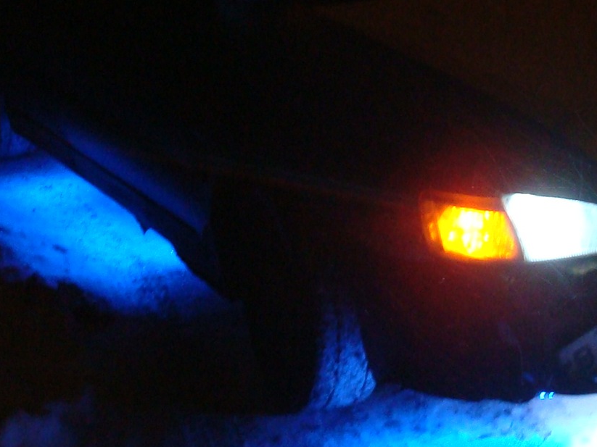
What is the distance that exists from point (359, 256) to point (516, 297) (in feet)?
1.43

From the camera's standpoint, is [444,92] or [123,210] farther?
[123,210]

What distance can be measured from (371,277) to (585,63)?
909 millimetres

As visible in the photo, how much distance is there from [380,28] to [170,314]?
1.41 m

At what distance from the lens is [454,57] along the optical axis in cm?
368

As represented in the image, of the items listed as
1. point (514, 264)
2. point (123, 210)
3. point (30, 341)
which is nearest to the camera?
point (514, 264)

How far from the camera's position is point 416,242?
3.27m

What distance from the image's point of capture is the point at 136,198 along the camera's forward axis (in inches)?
181

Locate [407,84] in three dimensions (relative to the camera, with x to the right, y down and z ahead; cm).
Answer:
(30, -38, 357)

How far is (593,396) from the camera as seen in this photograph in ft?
12.8

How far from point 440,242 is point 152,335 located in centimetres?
160

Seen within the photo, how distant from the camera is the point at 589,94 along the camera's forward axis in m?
3.51

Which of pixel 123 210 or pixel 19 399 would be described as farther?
pixel 123 210

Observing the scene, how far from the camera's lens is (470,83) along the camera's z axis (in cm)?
355

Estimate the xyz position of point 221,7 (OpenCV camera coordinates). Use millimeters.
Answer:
(-235, -662, 4044)

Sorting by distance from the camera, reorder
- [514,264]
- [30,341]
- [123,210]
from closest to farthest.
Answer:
[514,264] → [30,341] → [123,210]

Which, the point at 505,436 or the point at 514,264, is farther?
the point at 505,436

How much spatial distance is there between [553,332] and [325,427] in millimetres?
946

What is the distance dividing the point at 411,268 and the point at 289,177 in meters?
0.49

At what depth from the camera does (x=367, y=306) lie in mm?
3458

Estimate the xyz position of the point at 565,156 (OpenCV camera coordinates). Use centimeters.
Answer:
(67, -17, 327)

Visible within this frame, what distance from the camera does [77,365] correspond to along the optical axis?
4337 mm

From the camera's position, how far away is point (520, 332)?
3214 millimetres
